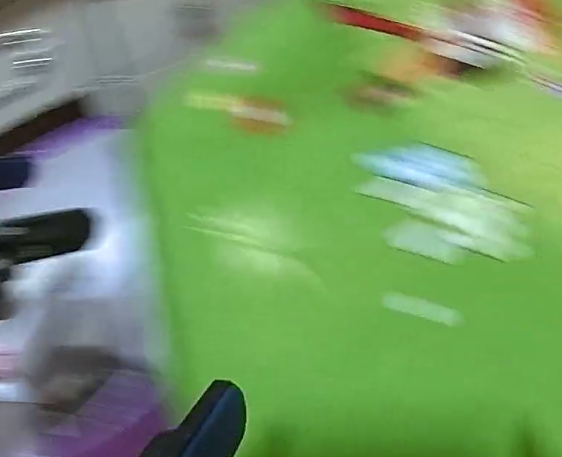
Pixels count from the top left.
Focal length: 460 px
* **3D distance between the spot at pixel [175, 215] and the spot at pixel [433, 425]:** 17.5cm
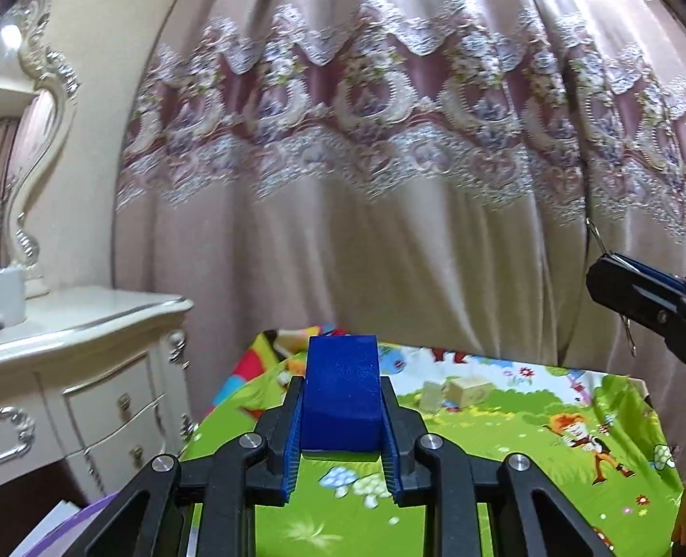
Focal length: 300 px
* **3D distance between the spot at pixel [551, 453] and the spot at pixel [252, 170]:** 87.8cm
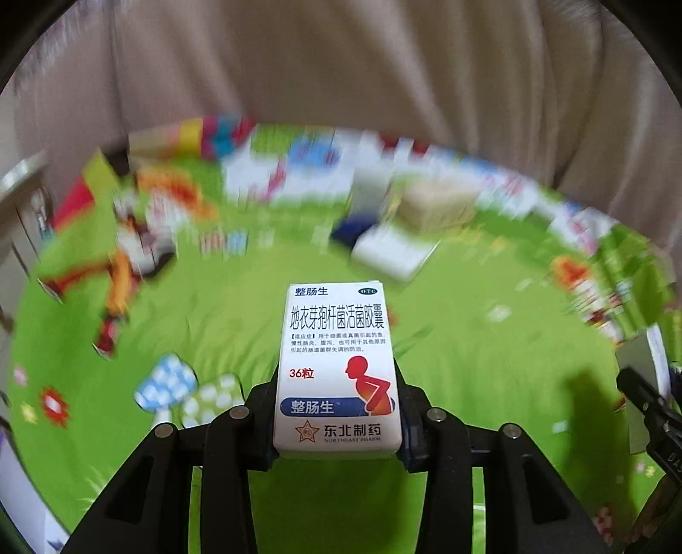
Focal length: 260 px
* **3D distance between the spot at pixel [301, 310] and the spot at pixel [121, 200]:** 28.5cm
